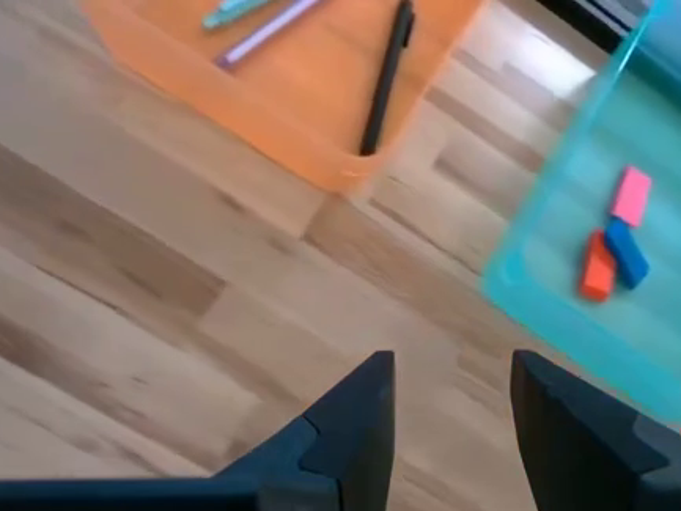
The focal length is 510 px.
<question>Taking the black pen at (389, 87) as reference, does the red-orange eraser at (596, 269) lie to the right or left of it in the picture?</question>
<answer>right</answer>
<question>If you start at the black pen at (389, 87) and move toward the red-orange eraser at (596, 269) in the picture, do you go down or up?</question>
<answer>down</answer>
